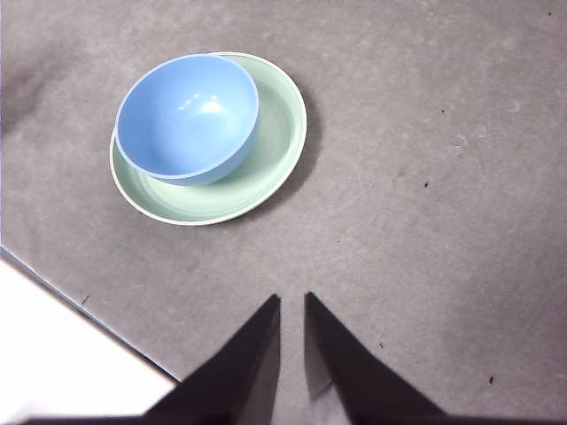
sensor-to-plate at (x=275, y=151) distance: 39.4 centimeters.
camera depth of the bowl at (x=187, y=117): 41.3 centimeters.
the spot at pixel (x=405, y=243) distance from lens: 34.7 centimeters.
nearest pick (the spot at pixel (x=281, y=223), the spot at pixel (x=330, y=381)): The spot at pixel (x=330, y=381).
